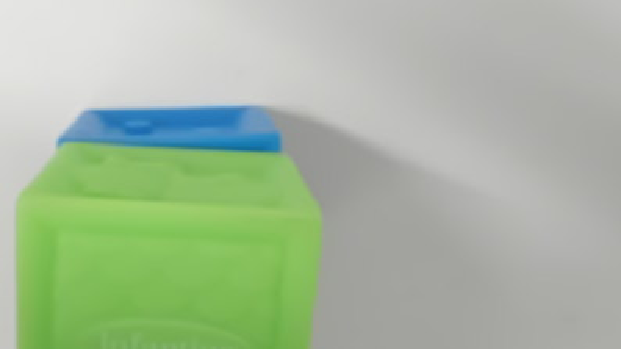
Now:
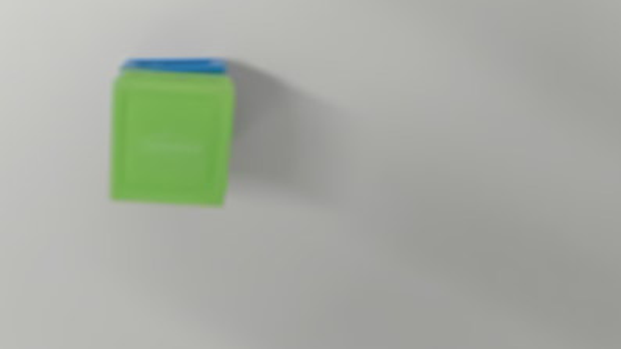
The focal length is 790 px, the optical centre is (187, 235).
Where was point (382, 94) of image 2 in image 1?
[565, 171]
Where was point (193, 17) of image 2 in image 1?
[208, 33]
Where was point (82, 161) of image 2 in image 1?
[7, 297]
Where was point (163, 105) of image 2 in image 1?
[144, 256]
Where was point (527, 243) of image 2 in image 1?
out of view
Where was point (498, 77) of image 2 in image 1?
out of view
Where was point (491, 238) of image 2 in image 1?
out of view
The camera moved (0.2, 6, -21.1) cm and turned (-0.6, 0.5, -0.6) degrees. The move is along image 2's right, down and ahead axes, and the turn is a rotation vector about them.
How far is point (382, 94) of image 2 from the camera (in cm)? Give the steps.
Same point in image 1: (565, 171)
Lens distortion: small
Corrected for the turn = (565, 171) rotated by (0.6, -0.5, 0.6) degrees = (558, 167)
Disparity in x = 558 - 382 = 176 px
Pixels from centre = 558 - 187 = 371 px
Depth = (focal length * move right - pixels from centre * move ahead) / disparity = (790 * 0.2 - 371 * (-21.1)) / 176 = (158 - (-7828.1)) / 176 = 7986.1 / 176 = 45.4 cm
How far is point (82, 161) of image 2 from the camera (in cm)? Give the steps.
Same point in image 1: (7, 297)
Lens distortion: small
Corrected for the turn = (7, 297) rotated by (0.6, -0.5, 0.6) degrees = (-1, 287)
Disparity in y = 287 - 161 = 126 px
Pixels from centre = 287 - 235 = 52 px
Depth = (focal length * move down - pixels from centre * move ahead) / disparity = (790 * 6 - 52 * (-21.1)) / 126 = (4740 - (-1097.2)) / 126 = 5837.2 / 126 = 46.3 cm
